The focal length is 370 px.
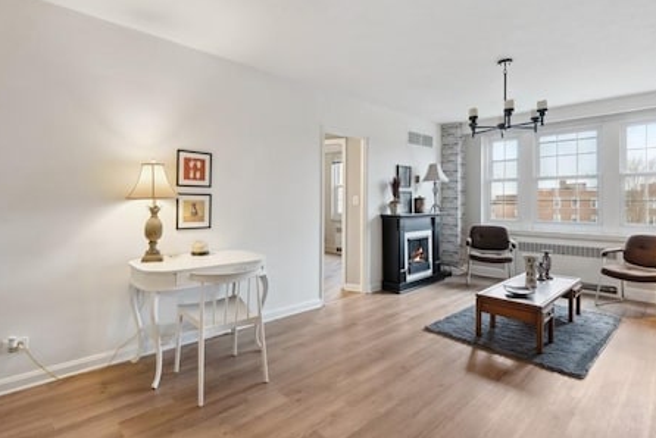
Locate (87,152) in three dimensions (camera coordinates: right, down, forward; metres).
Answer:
(-1.78, -0.50, 2.61)

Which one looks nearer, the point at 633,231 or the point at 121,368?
the point at 121,368

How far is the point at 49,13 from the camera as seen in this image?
93.2 inches

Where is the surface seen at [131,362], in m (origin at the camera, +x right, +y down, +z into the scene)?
(-1.53, 1.10, 2.89)

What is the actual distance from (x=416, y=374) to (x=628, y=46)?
129 inches

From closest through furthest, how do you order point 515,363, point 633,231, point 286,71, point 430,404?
point 430,404, point 515,363, point 286,71, point 633,231

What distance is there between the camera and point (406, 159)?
5755 millimetres

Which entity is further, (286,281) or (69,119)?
(286,281)

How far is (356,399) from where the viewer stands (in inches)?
97.2

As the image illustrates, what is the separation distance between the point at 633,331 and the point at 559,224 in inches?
85.9

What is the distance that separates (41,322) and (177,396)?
107cm

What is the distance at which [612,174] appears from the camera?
516cm

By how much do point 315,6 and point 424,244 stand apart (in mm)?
4112

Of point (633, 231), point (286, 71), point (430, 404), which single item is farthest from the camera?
point (633, 231)

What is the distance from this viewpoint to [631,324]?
4.03m

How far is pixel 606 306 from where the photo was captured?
4.66 metres

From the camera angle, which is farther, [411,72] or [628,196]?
[628,196]

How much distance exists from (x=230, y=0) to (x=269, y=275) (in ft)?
8.40

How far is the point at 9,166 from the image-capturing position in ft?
7.54

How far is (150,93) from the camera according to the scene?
9.55ft

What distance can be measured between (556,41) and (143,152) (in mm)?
3526

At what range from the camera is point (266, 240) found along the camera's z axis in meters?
3.84

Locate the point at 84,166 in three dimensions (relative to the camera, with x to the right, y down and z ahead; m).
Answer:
(-1.79, -0.39, 2.61)
